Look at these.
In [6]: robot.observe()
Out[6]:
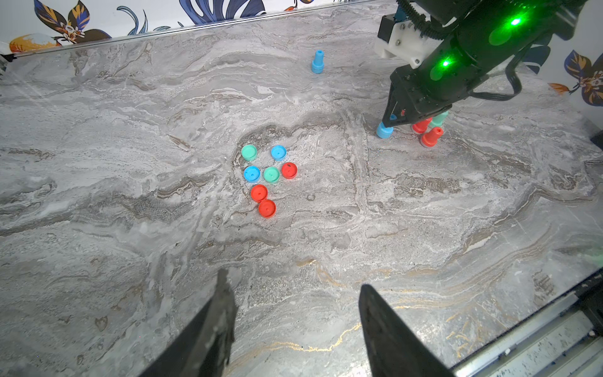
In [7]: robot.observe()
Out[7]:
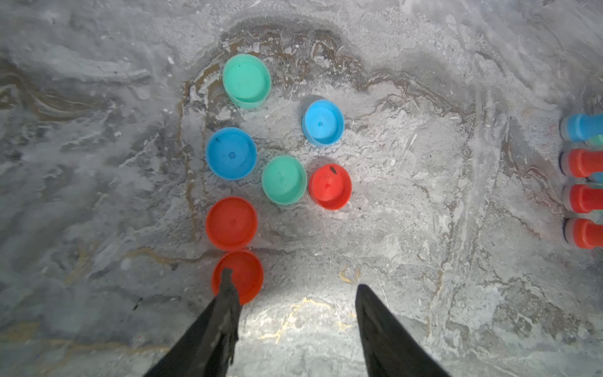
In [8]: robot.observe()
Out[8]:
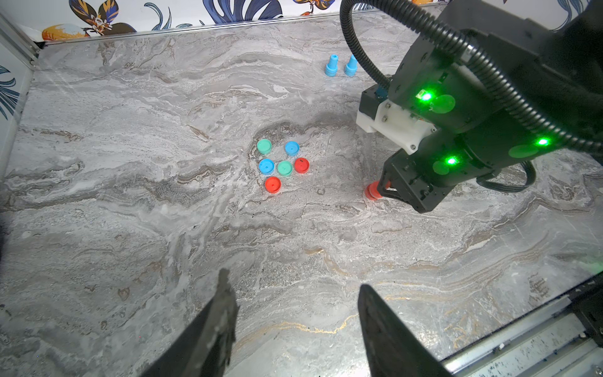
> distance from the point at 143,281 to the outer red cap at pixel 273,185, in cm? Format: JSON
{"value_cm": 21.3}
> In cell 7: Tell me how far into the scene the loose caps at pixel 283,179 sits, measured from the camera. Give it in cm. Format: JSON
{"value_cm": 12.4}
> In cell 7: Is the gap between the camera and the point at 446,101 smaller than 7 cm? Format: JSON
{"value": false}
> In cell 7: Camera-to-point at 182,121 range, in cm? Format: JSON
{"value_cm": 11.3}
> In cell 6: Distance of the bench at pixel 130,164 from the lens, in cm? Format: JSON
{"value_cm": 34.2}
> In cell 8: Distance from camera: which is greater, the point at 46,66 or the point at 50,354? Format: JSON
{"value": "point at 46,66"}
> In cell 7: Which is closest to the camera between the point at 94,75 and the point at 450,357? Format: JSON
{"value": "point at 94,75"}
